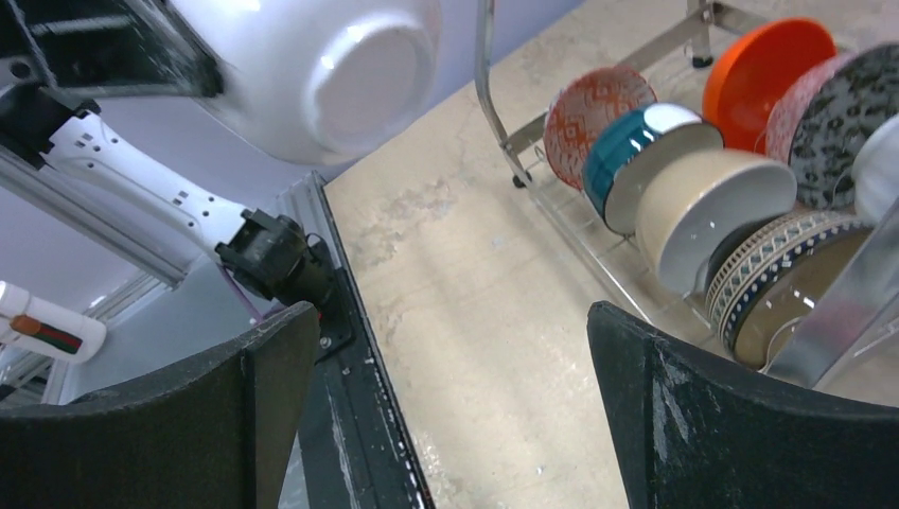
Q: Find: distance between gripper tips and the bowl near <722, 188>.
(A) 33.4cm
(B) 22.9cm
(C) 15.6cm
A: B
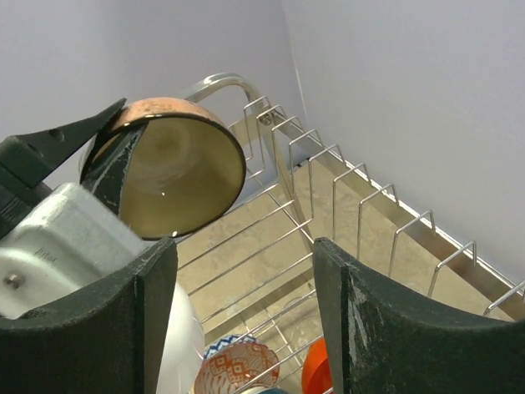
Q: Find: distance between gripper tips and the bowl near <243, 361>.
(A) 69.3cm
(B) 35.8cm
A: B
